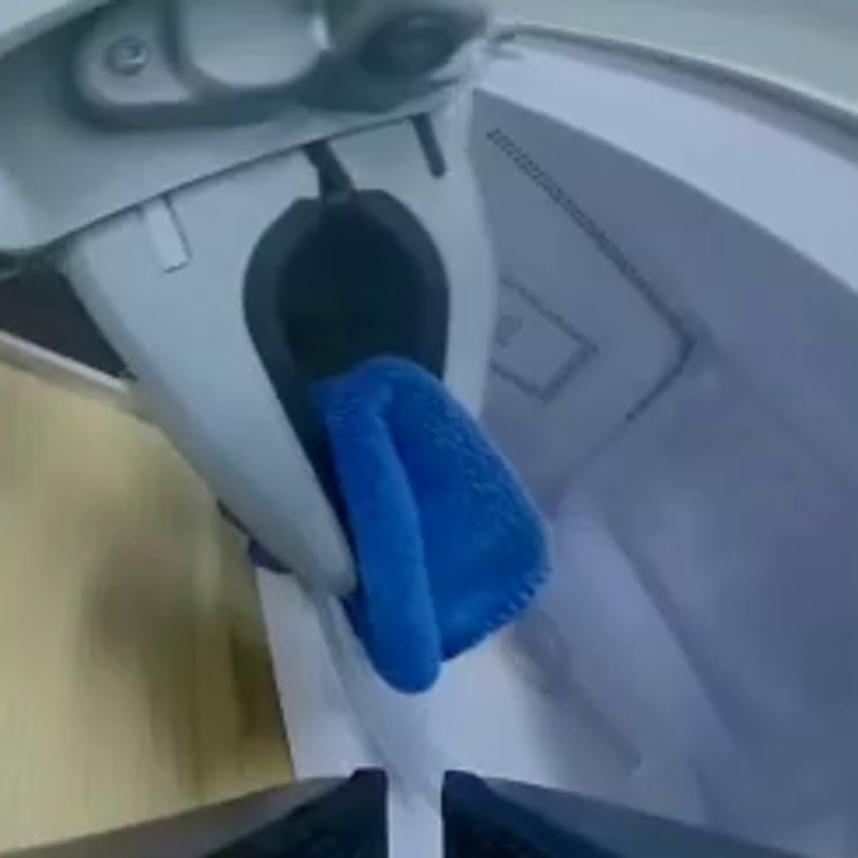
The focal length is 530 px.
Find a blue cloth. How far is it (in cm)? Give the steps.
Location: (446, 534)
Edge pixels: (347, 372), (480, 638)
Size in the image = √((480 - 347)² + (638 - 372)²) = 297 px
Real size ≈ 7.8 cm
Depth = focal length · real size / size in the image = 530 · 7.8 / 297 = 13.9 cm
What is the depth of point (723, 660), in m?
0.316
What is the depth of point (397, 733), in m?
0.184
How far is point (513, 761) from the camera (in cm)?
20.7
